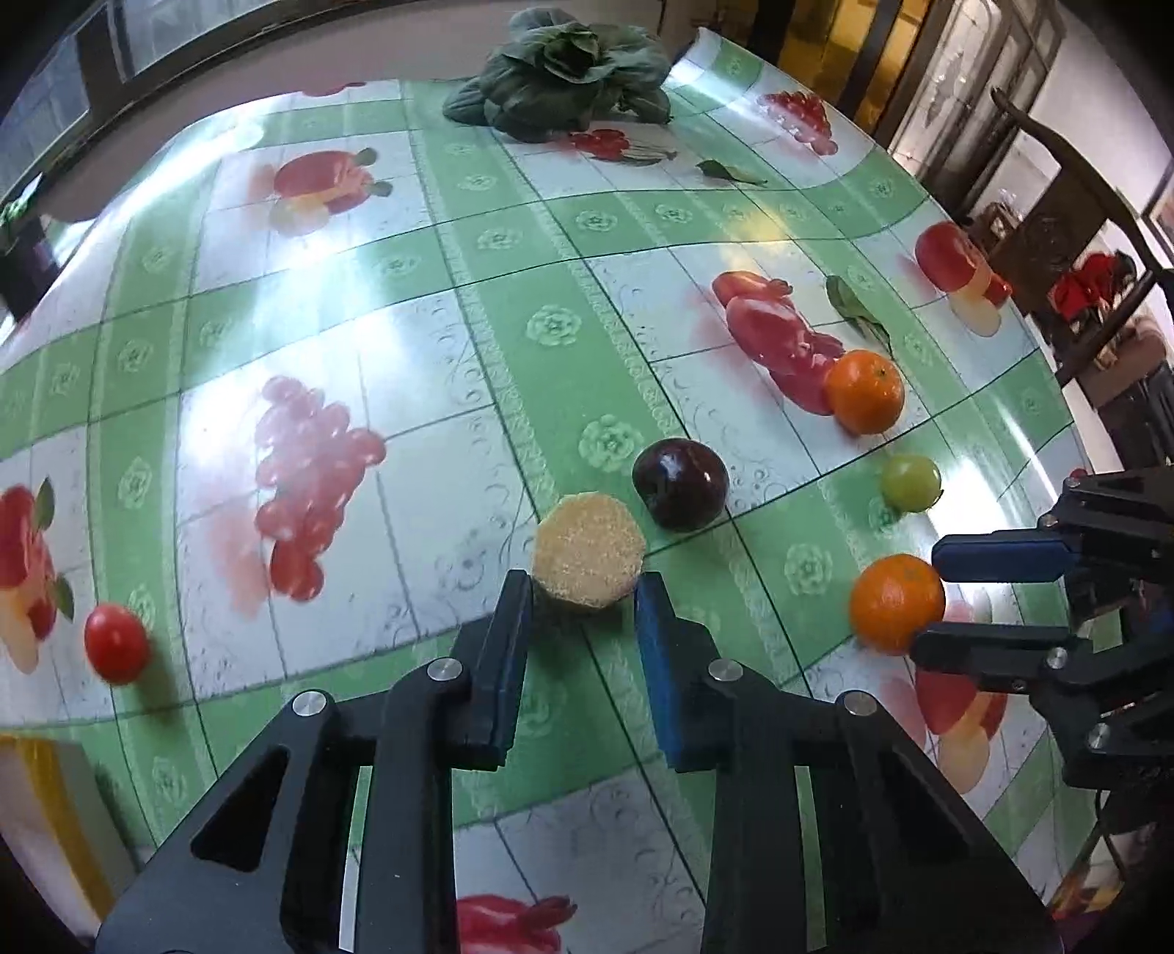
Q: Find the depth of the green fruit-print tablecloth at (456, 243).
A: ~19.4 cm
Q: The dark plum less wide than 5 cm? True or false?
A: true
